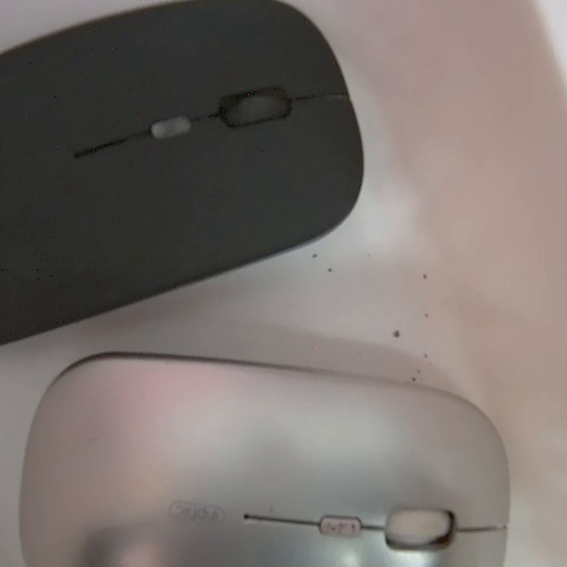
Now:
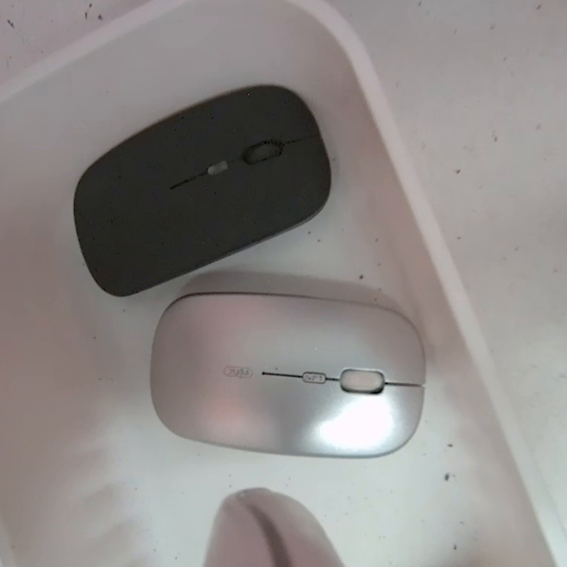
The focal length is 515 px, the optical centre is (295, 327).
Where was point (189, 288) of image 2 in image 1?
[100, 343]
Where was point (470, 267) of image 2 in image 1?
[559, 327]
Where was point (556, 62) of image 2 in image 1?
out of view
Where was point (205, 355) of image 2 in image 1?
[132, 475]
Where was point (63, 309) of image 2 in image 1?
out of view
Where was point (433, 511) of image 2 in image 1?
out of view
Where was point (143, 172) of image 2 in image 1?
[22, 123]
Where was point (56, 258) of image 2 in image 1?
out of view
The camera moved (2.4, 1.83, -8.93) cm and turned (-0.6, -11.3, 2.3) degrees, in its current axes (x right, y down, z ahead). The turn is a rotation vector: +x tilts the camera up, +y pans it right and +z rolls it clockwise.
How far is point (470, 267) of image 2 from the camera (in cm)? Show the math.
Same point in image 1: (559, 327)
Lens distortion: small
With the camera's turn undone = (559, 327) rotated by (0.6, 11.3, -2.3) degrees = (703, 307)
Shift in x = 703 - 470 = 233 px
Pixels from centre = 703 - 295 = 408 px
Depth = (focal length * move right - pixels from centre * move ahead) / shift = (515 * 2.4 - 408 * (-8.93)) / 233 = (1236 - (-3643.44)) / 233 = 4879.44 / 233 = 20.9 cm
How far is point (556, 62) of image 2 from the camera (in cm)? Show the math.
Same point in image 1: out of view, so can't triangulate
Estimated depth ~ 20.7 cm
